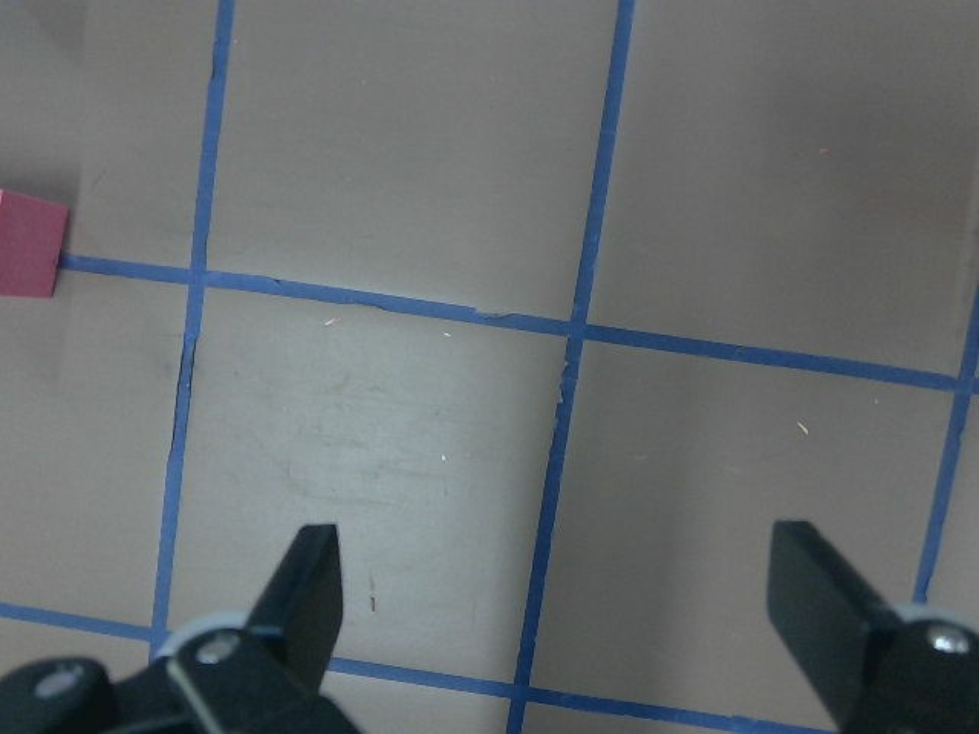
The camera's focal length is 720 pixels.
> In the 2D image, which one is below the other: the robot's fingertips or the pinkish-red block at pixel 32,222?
the robot's fingertips
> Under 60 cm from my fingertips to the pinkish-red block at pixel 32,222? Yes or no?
yes
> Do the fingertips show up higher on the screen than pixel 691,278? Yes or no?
no
